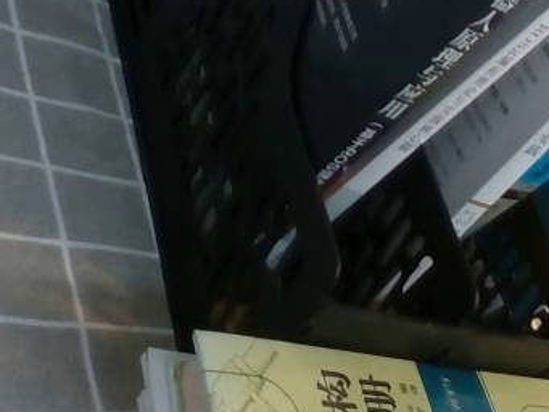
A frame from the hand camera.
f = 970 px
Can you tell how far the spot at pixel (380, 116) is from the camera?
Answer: 370 millimetres or so.
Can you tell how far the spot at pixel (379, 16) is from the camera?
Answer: 373 millimetres or so.
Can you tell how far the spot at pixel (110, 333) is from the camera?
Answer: 408 millimetres or so.
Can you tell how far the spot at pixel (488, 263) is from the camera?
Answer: 512 millimetres or so.
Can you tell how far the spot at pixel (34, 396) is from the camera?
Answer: 369 millimetres or so.
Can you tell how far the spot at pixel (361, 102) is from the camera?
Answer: 376 millimetres or so.
